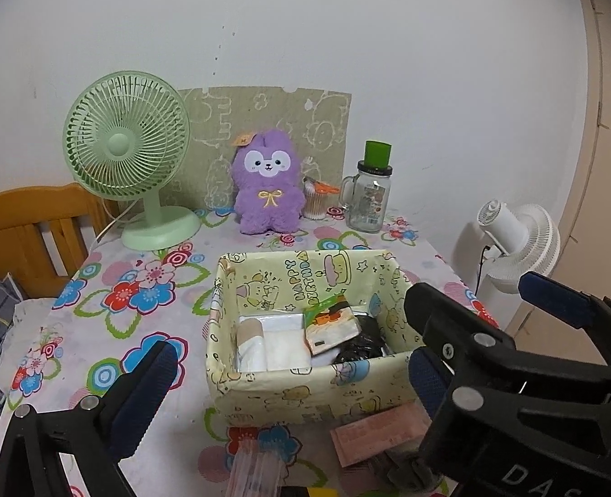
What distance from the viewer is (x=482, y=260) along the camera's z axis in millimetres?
693

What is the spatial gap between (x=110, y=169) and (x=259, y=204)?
276 millimetres

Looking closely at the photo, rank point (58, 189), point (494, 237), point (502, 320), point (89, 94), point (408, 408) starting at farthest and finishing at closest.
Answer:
point (502, 320)
point (494, 237)
point (58, 189)
point (89, 94)
point (408, 408)

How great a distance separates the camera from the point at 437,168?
692 mm

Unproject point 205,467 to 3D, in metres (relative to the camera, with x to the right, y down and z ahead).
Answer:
(-0.086, 0.190, 0.176)

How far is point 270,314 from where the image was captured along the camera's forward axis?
0.330 metres

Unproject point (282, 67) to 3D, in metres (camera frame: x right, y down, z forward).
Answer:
(-0.043, -0.387, 0.506)

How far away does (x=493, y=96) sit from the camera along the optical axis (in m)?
0.595

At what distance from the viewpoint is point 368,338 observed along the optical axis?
272 mm

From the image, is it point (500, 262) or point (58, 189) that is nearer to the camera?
point (58, 189)

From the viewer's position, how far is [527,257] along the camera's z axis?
0.595m

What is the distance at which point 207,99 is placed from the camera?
511 mm

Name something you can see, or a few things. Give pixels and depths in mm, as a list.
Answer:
- purple plush (269, 183): 517 mm
- striped pink pack (250, 487): 153 mm
- green lid (378, 153): 508 mm
- yellow cartoon-print box (288, 390): 174 mm
- green desk fan (129, 160): 341 mm
- cotton-swab holder (316, 201): 593 mm

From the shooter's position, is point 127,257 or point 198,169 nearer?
point 127,257

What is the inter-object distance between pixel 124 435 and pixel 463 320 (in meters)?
0.113

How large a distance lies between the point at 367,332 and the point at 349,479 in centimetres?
15.4

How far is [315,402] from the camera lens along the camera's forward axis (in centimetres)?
19.6

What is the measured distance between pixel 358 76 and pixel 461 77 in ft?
1.012
